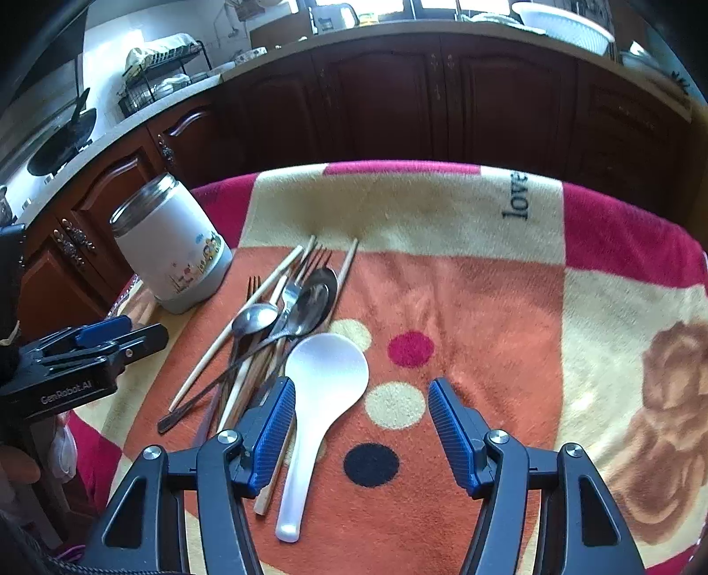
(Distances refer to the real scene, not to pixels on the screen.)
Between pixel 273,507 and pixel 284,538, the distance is 23mm.
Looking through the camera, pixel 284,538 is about 120mm away.
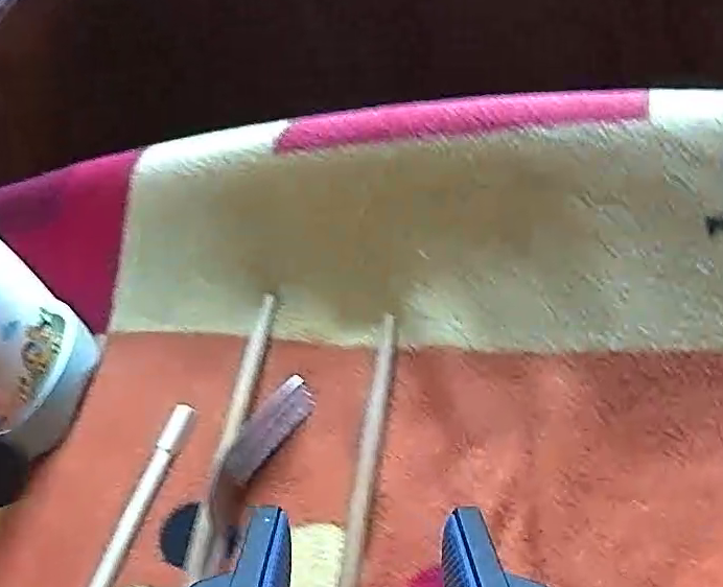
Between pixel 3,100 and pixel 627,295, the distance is 972mm.
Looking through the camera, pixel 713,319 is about 186mm away.
